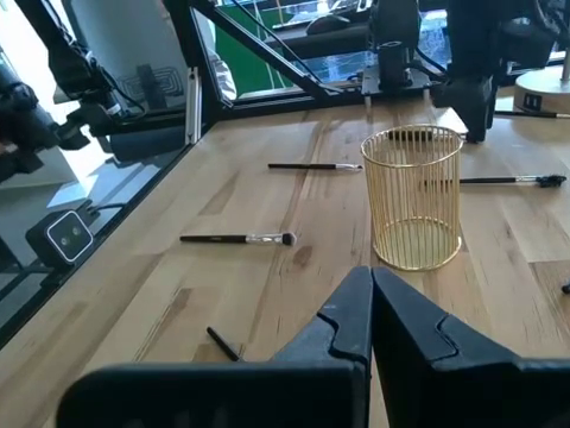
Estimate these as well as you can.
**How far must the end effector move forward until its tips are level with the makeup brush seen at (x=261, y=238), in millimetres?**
273

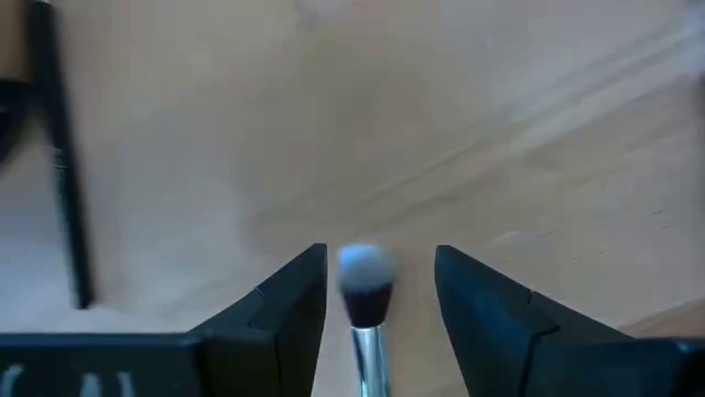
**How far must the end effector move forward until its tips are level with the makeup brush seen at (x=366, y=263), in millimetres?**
8

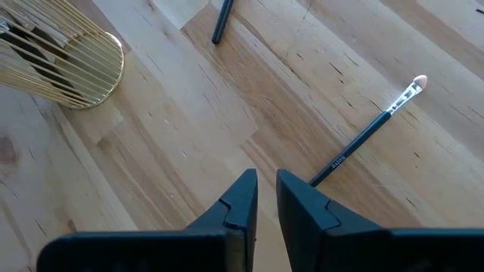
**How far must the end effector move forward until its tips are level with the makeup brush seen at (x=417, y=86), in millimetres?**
86

